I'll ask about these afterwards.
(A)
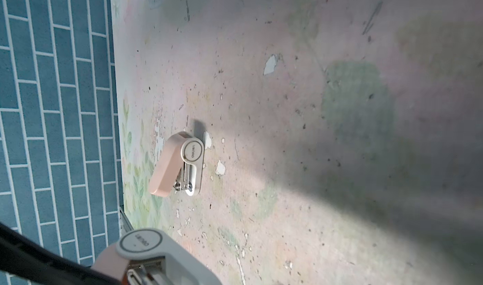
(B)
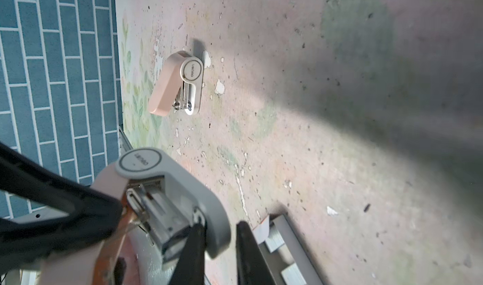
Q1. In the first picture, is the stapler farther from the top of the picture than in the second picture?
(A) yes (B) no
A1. A

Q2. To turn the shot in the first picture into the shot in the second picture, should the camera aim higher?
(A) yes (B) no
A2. B

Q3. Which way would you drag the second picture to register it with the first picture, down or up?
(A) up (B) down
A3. B

